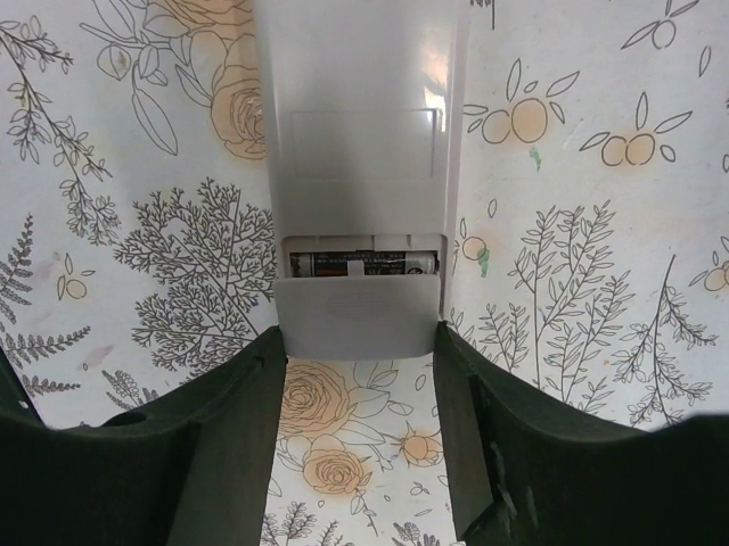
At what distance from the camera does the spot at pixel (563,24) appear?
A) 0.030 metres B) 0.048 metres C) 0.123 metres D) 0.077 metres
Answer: C) 0.123 metres
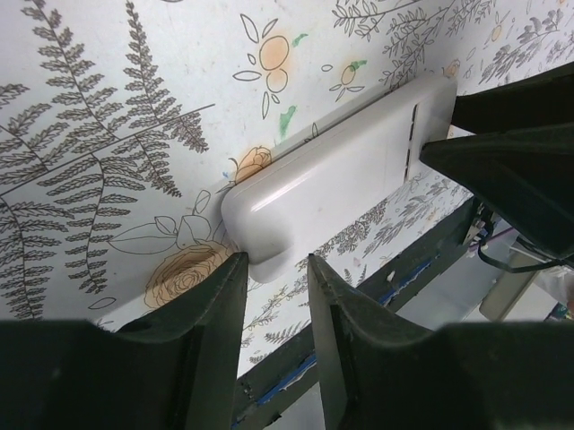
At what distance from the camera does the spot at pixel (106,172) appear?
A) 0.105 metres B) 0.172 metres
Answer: A) 0.105 metres
